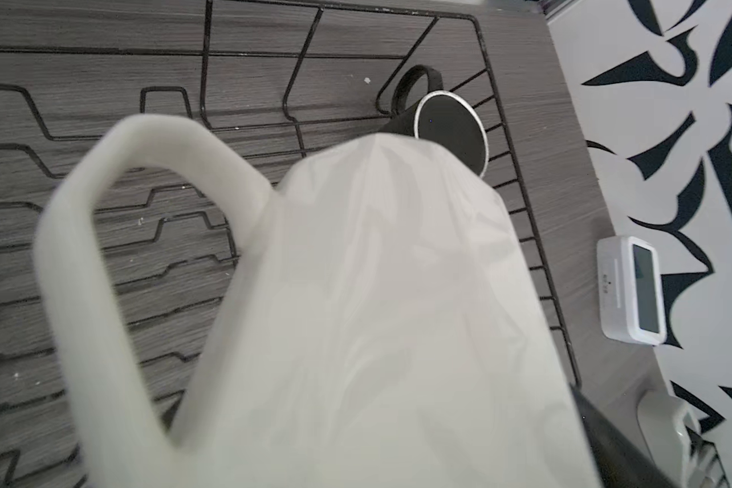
### Jaw opening for the white timer?
about 8.8 cm

### Say the depth of the white timer.
about 52.6 cm

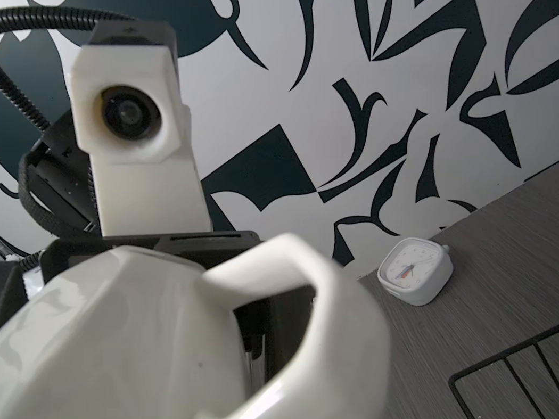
### Jaw opening for the white clock?
about 9.6 cm

### Say the depth of the white clock.
about 53.9 cm

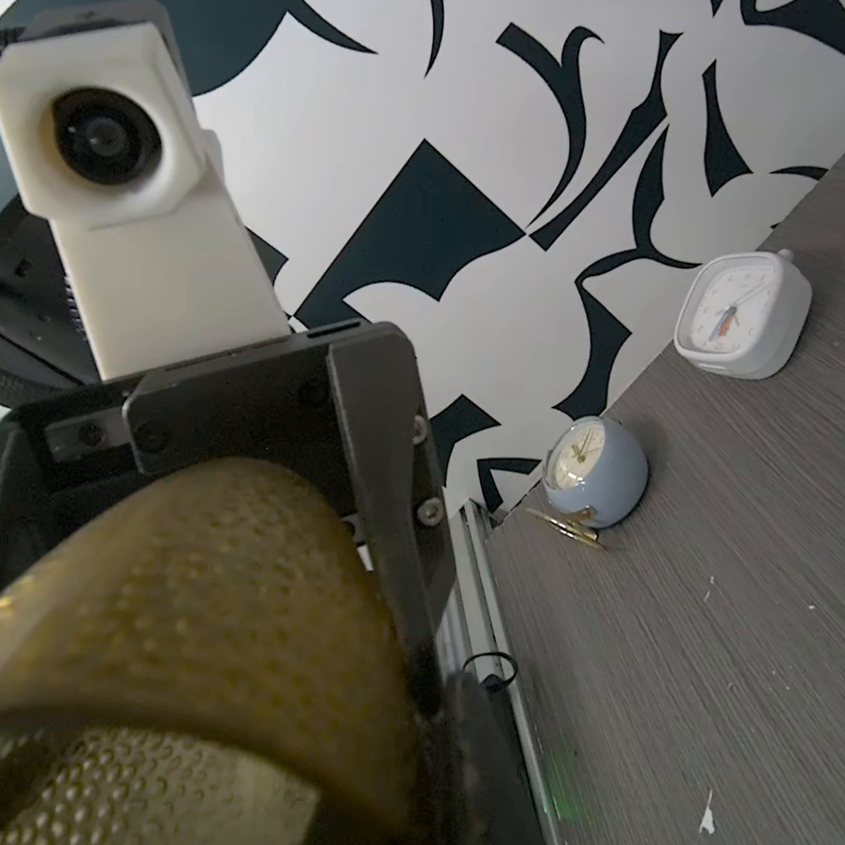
### Jaw opening for the round blue clock @ 596,473?
about 8.5 cm

### Say the depth of the round blue clock @ 596,473.
about 51.4 cm

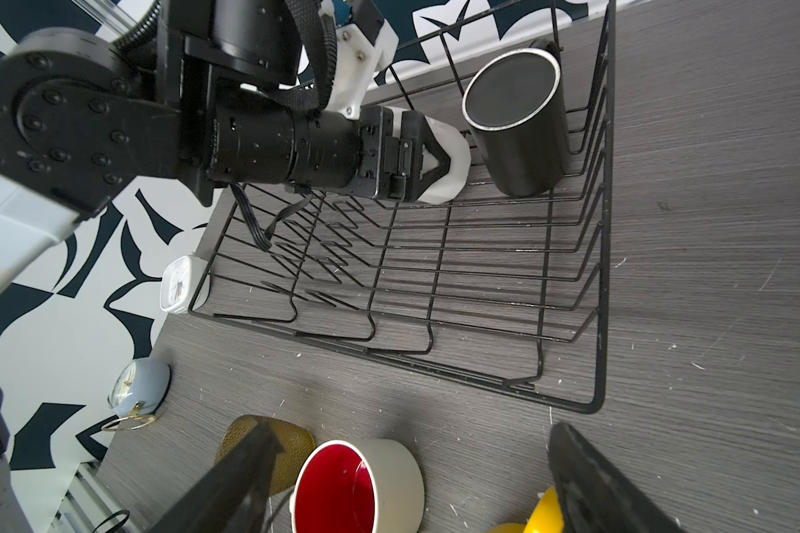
### Jaw opening for the black mug @ 524,153?
about 7.9 cm

### Say the depth of the black mug @ 524,153.
about 28.0 cm

